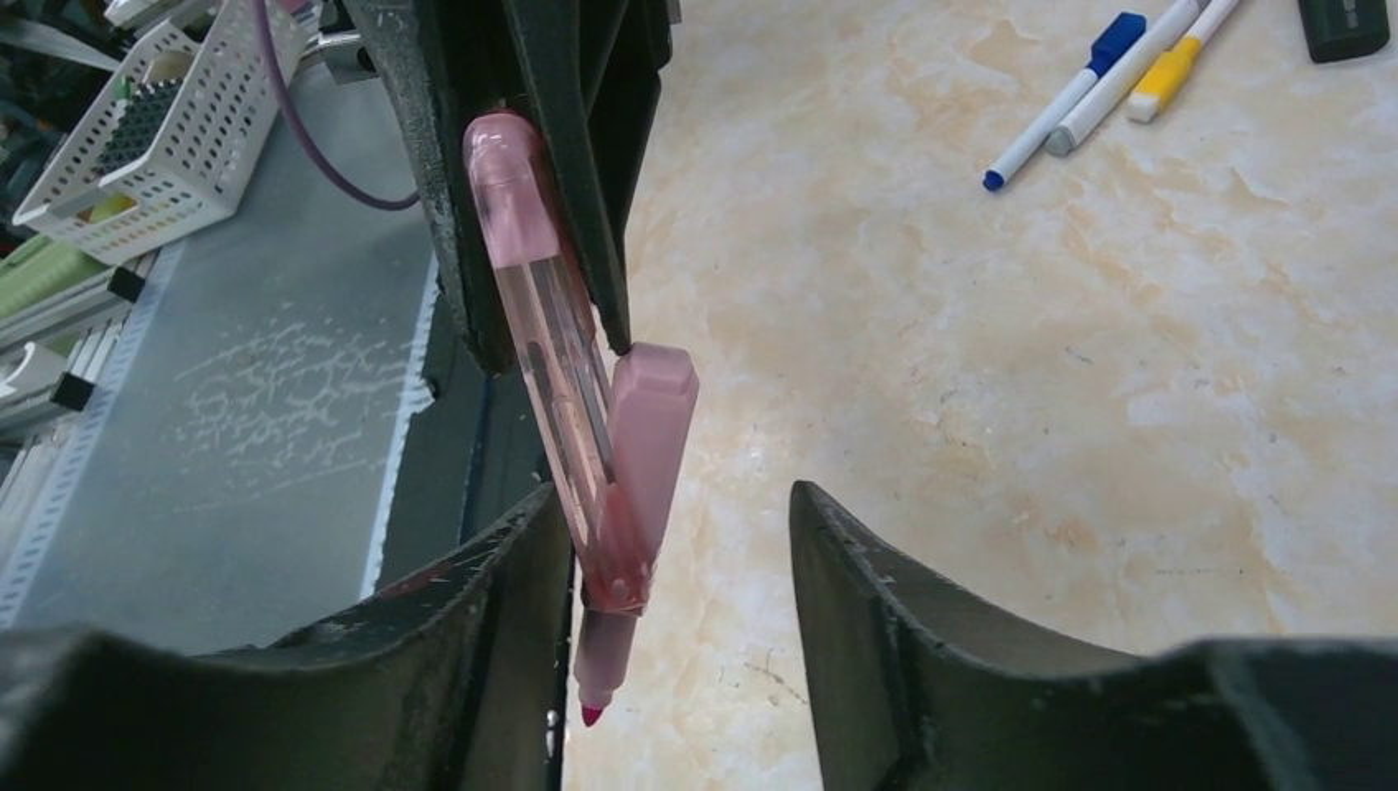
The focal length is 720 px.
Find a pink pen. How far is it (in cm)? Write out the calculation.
Position in the image: (614, 432)
Edge pixels: (537, 419), (697, 386)
Size in pixels = √((697 - 537)² + (419 - 386)²) = 163 px
Real size ≈ 2.6 cm
Depth = focal length · real size / size in pixels = 720 · 2.6 / 163 = 11.5 cm
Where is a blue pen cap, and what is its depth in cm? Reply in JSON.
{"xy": [1108, 53], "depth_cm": 32.2}
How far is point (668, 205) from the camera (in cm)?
42.2
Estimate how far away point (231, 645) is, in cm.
40.0
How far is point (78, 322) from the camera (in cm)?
68.8
